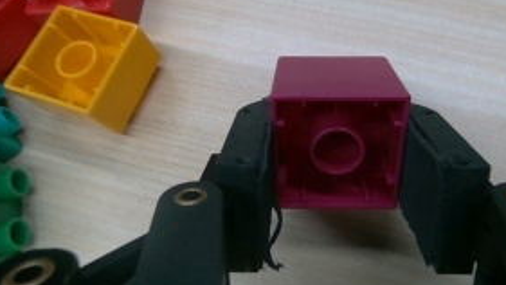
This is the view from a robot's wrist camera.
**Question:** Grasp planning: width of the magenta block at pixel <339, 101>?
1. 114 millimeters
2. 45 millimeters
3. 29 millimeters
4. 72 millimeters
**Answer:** 3.

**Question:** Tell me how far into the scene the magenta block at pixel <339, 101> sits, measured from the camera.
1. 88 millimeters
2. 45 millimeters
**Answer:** 1.

